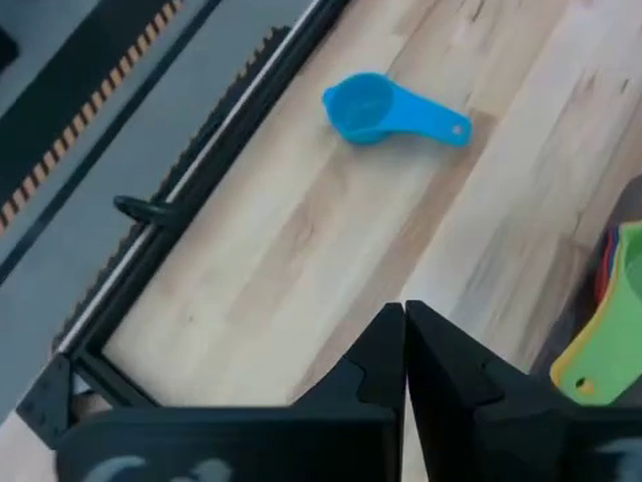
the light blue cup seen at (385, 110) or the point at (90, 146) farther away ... The point at (90, 146).
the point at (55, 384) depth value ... 406 mm.
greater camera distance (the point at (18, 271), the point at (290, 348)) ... The point at (18, 271).
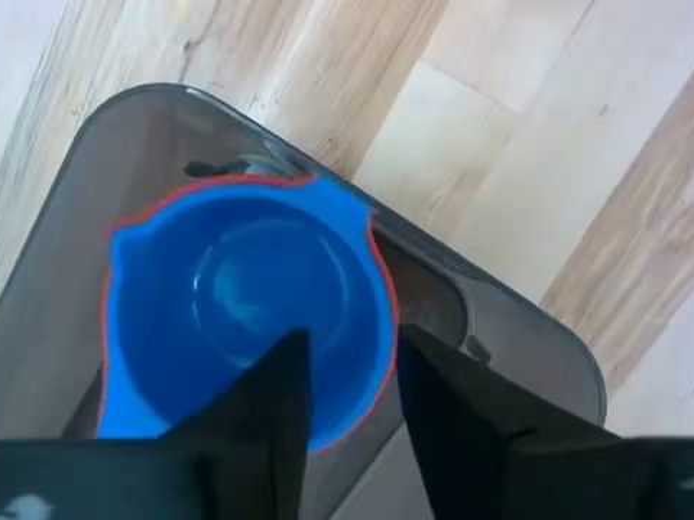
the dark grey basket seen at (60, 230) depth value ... 187 mm.
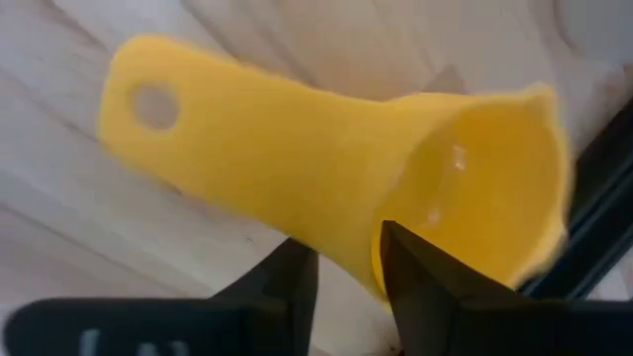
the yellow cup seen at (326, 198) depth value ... 79 mm.
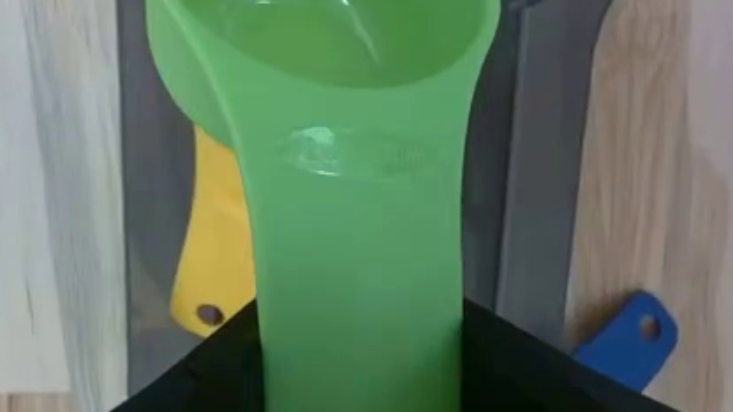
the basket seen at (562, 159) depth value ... 242 mm.
